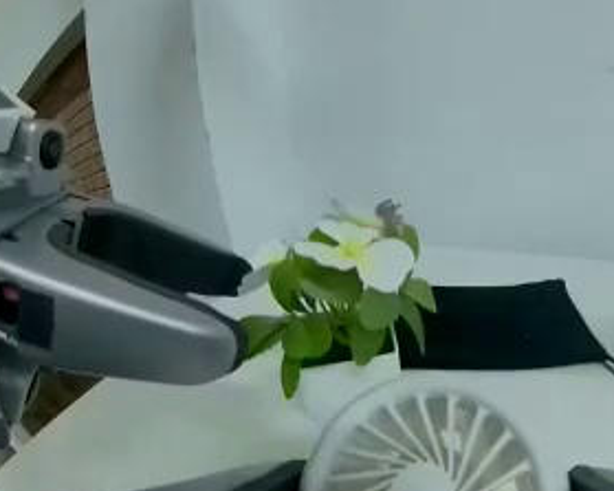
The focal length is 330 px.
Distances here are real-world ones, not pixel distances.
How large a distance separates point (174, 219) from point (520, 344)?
633mm

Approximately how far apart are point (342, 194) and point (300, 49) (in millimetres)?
288

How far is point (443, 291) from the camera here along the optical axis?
35.8cm

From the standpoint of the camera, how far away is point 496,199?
48.8cm

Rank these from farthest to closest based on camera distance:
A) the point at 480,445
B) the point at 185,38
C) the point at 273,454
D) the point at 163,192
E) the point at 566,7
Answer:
1. the point at 163,192
2. the point at 185,38
3. the point at 566,7
4. the point at 273,454
5. the point at 480,445

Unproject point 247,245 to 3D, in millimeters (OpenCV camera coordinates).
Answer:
(-104, -1, 618)

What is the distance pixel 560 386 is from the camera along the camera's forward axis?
183 mm

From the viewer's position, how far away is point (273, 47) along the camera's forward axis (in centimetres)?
63.3

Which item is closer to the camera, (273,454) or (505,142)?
(273,454)

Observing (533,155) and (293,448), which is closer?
(293,448)

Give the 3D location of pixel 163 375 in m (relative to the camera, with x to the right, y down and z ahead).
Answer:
(-0.048, 0.039, 0.107)

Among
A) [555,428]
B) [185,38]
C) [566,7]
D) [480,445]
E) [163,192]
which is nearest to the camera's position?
[480,445]

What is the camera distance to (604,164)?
364mm

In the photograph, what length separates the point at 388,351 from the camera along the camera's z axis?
0.600 ft

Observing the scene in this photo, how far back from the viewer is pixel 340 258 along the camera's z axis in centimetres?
16.2

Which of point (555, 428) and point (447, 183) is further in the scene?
point (447, 183)

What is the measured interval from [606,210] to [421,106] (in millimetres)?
348

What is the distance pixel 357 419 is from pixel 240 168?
569 millimetres

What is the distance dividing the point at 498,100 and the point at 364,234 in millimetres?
427

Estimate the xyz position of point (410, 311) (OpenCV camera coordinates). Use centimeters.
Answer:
(5.3, 3.5, 16.8)

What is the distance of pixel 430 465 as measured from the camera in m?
0.059

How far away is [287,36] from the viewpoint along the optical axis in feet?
2.077

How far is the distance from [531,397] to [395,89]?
51.9 cm
